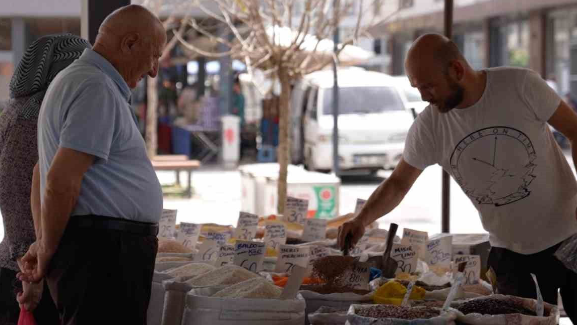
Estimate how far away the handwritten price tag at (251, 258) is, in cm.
356.6
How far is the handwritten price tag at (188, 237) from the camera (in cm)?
421.1
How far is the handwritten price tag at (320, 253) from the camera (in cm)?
382.4
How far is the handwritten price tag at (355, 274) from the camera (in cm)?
333.2
